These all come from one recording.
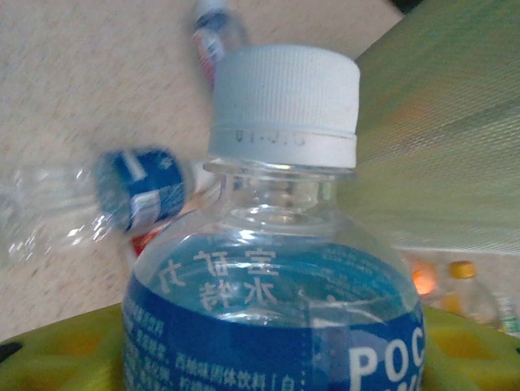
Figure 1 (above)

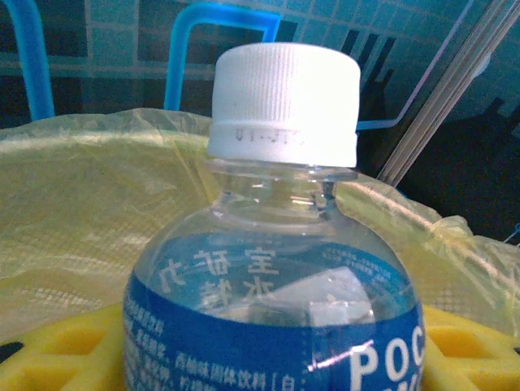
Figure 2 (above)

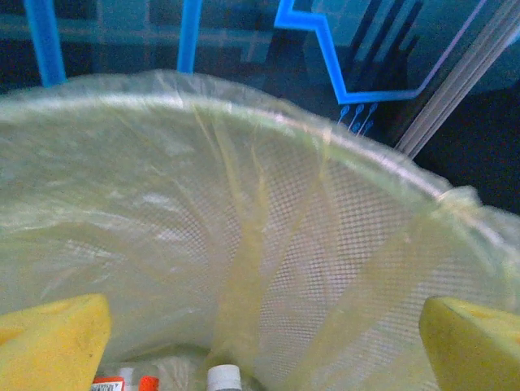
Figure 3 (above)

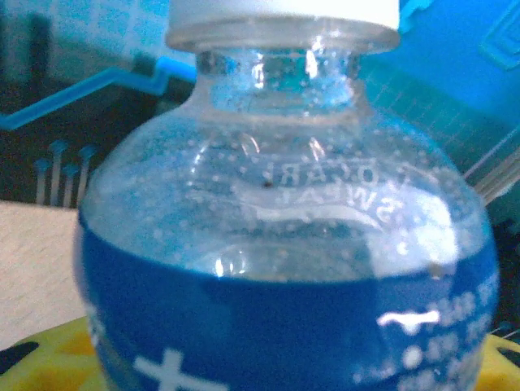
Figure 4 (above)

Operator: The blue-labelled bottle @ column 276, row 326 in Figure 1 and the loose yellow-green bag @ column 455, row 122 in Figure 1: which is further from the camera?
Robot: loose yellow-green bag
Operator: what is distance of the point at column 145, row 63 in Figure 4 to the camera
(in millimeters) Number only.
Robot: 393
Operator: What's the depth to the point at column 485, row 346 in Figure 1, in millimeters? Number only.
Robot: 63
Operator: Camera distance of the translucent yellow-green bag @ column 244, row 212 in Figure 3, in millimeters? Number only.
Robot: 192
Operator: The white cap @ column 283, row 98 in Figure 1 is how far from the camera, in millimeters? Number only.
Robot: 68
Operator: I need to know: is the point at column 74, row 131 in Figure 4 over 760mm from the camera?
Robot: No
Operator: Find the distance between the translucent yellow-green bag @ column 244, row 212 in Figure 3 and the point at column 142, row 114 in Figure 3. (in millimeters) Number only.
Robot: 86
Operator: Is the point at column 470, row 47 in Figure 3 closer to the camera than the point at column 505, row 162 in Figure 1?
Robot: No
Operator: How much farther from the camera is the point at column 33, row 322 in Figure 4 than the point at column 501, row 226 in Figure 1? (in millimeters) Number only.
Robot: 159
